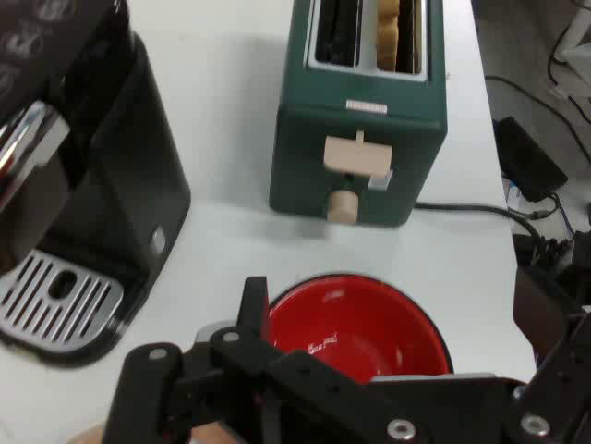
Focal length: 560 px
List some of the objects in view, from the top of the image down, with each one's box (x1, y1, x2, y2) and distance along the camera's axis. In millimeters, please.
black coffee machine: [0, 0, 190, 365], 378 mm
green toaster: [270, 0, 447, 227], 407 mm
bread slice: [377, 0, 400, 71], 440 mm
black power adapter: [494, 117, 568, 203], 1278 mm
red bowl: [270, 275, 452, 383], 469 mm

